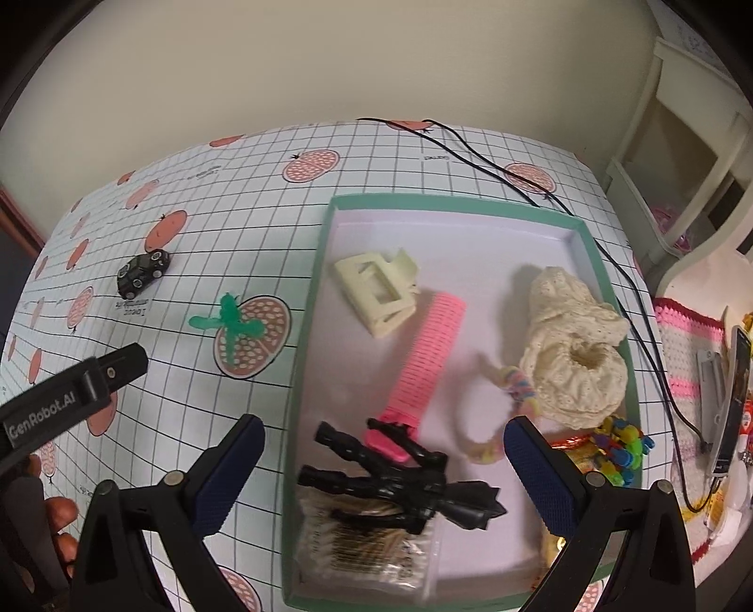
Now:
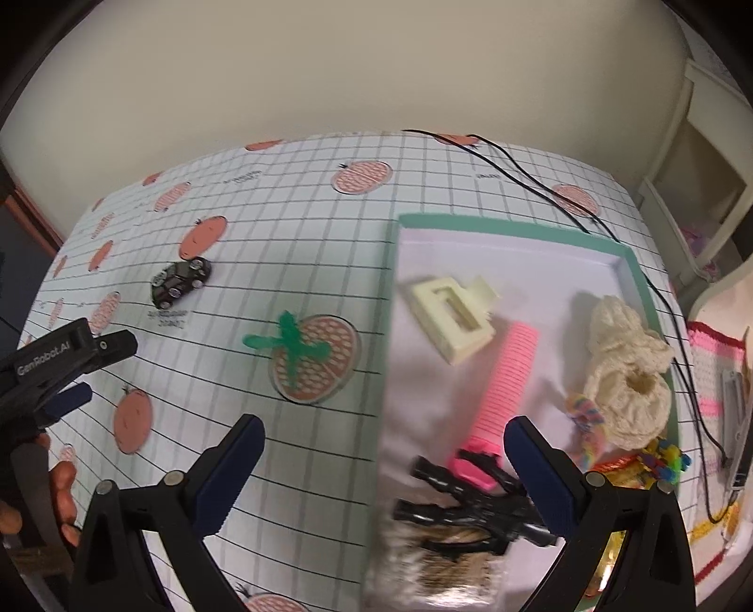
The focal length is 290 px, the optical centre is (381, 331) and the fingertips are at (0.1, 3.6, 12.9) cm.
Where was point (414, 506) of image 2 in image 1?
[319, 472]
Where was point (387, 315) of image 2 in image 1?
[314, 293]
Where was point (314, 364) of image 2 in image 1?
[251, 341]
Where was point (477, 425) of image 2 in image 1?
[394, 396]
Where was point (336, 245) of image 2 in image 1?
[279, 231]
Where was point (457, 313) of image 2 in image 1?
[383, 287]
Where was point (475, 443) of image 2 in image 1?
[389, 414]
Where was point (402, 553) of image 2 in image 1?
[314, 522]
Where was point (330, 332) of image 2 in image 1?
[266, 311]
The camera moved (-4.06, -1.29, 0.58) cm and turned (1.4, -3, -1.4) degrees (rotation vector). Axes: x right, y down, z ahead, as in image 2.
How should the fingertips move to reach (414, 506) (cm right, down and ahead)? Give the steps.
In image 1: (319, 472)
Lens distortion: too large to triangulate
Estimated depth ~ 11.8 cm
Right of the camera ~ 1.6 cm
Down from the camera ~ 8.2 cm
From the fingertips = (right, down, depth) - fingertips = (1.6, 8.2, 11.8) - (0.1, 3.6, 12.9) = (1.5, 4.6, -1.1) cm
Would closing now pinch that exact spot? no
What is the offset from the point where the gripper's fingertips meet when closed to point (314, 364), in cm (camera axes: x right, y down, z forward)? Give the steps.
In image 1: (251, 341)
Lens distortion: too large to triangulate
Estimated depth ~ 20.4 cm
Right of the camera = (x - centre x) * depth / focal length = (314 - 381) * 20.4 / 290 = -4.7 cm
Down from the camera = (y - centre y) * depth / focal length = (364 - 331) * 20.4 / 290 = 2.3 cm
From the fingertips = (right, down, depth) - fingertips = (-4.7, 2.3, 20.4) - (0.1, 3.6, 12.9) = (-4.8, -1.3, 7.5) cm
Would closing now pinch that exact spot? no
